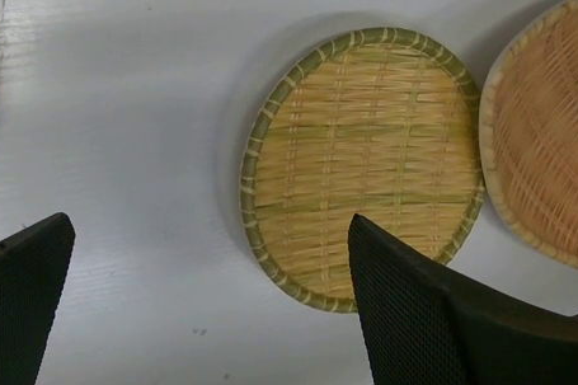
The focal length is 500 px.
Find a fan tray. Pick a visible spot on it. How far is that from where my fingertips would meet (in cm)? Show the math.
Where the fingertips would meet: at (206, 223), depth ≈ 14.9 cm
Fan tray: at (564, 150), depth ≈ 36.5 cm
Ahead = object depth - fingertip depth = 36.5 - 14.9 = 21.6 cm
Right of the fingertips ≈ 25.5 cm
Down from the fingertips ≈ -2.9 cm
Distance = √(ahead² + right² + down²) = √(21.6² + 25.5² + (-2.9)²) = 33.5 cm
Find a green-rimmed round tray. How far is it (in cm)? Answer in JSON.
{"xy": [367, 163], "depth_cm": 31.4}
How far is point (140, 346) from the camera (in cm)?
29.9
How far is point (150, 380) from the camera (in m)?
0.306
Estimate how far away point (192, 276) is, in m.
0.301
